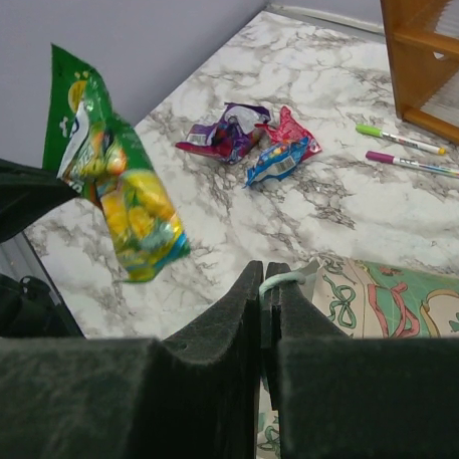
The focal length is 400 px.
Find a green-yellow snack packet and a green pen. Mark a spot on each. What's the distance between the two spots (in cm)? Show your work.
Green-yellow snack packet: pixel (94, 150), depth ≈ 27.0 cm
Green pen: pixel (367, 130), depth ≈ 60.8 cm
Difference in the image plane ≈ 27.2 cm
Depth difference = 60.8 - 27.0 = 33.8 cm
Total distance = √(difference in the image plane² + depth difference²) = √(27.2² + 33.8²) = 43.4 cm
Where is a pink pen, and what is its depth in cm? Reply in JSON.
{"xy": [376, 157], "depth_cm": 57.6}
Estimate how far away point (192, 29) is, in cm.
84.9
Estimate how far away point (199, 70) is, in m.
0.864
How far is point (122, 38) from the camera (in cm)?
76.5
